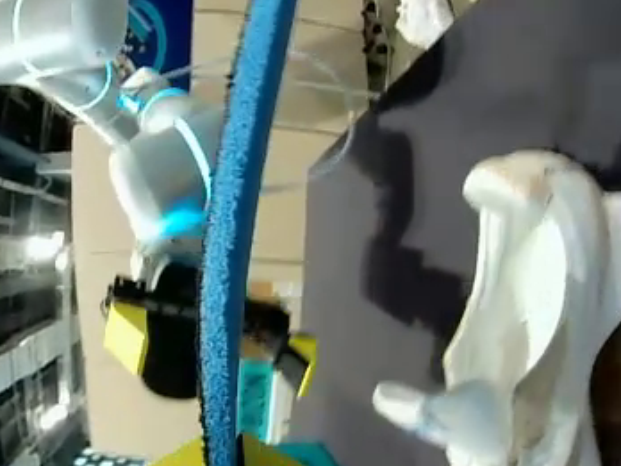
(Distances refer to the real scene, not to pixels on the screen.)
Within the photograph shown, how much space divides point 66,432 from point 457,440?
8.31 m

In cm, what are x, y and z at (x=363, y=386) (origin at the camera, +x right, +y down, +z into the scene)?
(9.3, 24.2, 57.2)

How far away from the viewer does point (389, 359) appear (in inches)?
19.79

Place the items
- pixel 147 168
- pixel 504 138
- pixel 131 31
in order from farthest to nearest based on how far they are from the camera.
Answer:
pixel 131 31 > pixel 147 168 > pixel 504 138

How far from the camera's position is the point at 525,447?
0.14 metres

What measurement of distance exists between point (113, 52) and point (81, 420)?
26.114 ft

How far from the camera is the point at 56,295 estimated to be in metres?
5.93

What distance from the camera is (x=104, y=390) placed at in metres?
2.12

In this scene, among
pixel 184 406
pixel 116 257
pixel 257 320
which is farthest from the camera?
pixel 184 406

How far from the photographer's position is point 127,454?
2.15m

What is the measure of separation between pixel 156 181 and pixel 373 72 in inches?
91.84

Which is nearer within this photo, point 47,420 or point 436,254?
point 436,254

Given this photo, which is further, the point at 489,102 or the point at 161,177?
the point at 161,177

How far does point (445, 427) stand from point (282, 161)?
2127 mm

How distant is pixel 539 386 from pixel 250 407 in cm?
161.2

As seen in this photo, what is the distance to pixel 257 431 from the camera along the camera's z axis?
153.6 cm

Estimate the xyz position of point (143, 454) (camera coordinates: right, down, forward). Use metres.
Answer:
(-1.159, 1.598, 2.188)

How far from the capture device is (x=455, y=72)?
0.39 metres

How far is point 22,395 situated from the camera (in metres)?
5.02

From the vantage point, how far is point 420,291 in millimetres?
453

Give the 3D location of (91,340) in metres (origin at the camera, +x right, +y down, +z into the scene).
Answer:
(-1.409, 0.678, 2.080)

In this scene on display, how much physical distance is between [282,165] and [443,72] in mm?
1831

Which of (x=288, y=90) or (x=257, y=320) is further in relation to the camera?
(x=288, y=90)
